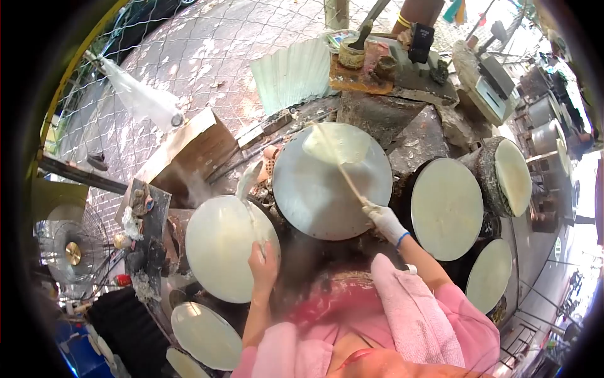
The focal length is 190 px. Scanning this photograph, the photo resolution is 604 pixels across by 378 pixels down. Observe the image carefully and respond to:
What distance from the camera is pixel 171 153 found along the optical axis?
3.037ft

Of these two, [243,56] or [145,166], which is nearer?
[145,166]

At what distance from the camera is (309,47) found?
0.623 metres

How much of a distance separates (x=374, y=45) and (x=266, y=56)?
40.6 centimetres

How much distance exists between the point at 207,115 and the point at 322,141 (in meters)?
0.814

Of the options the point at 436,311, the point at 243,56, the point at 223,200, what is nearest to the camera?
the point at 436,311

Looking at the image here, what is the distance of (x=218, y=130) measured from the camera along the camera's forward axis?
119.5 cm

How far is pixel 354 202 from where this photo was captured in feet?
2.098

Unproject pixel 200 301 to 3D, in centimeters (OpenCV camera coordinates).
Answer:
(-46.8, 40.2, 59.9)

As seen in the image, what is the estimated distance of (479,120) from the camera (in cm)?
115.0

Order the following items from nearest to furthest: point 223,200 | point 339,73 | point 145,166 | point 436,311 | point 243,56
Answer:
point 436,311 < point 339,73 < point 223,200 < point 145,166 < point 243,56

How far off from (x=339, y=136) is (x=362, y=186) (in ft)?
0.605

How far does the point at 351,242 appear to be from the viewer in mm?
1332

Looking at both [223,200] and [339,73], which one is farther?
[223,200]

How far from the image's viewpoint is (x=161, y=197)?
24.33 inches

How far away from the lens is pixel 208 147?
1.259 metres

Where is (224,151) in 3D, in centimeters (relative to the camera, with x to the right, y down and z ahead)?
(-72.0, -38.6, 135.4)

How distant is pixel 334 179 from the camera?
0.617 metres

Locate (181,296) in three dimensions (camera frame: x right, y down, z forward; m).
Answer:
(-0.921, 0.650, 0.957)

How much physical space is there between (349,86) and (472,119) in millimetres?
1548

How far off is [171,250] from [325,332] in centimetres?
81.0

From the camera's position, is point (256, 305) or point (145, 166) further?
point (145, 166)

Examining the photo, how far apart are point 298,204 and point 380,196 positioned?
26.1cm
